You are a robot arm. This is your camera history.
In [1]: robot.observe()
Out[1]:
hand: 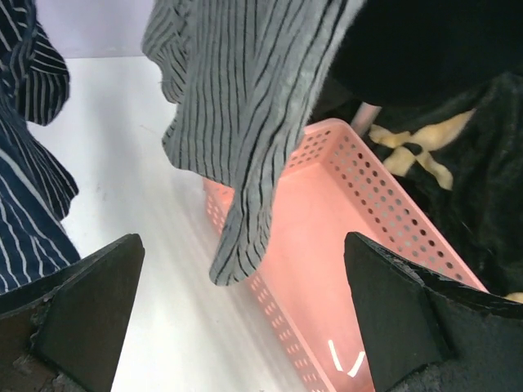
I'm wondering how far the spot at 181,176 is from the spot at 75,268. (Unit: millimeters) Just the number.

368

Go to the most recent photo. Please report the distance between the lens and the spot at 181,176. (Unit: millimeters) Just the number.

463

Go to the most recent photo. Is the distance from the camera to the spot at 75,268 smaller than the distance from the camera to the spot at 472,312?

No

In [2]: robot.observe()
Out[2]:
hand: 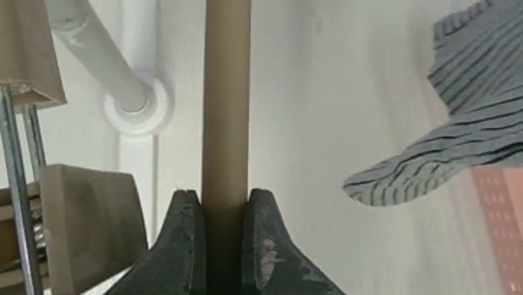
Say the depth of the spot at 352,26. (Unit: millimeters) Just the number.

573

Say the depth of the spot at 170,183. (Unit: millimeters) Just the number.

547

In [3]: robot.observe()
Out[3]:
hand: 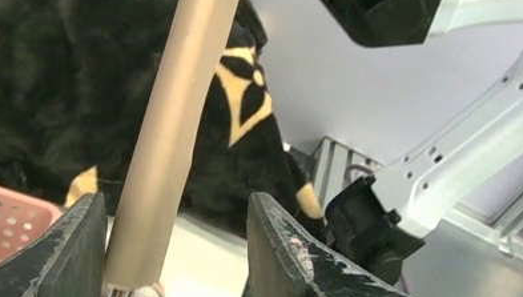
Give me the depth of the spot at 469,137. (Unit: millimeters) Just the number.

532

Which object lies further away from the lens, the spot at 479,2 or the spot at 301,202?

spot at 301,202

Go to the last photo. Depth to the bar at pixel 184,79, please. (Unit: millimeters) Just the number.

149

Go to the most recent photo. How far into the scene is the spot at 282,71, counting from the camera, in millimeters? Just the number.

872

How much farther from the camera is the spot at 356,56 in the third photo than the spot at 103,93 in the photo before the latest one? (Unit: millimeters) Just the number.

294

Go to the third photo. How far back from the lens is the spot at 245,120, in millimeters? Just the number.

585

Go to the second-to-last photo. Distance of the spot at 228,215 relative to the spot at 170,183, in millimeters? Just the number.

428

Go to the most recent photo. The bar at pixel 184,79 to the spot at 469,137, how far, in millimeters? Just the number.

431

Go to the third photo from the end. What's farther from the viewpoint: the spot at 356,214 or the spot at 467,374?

spot at 356,214

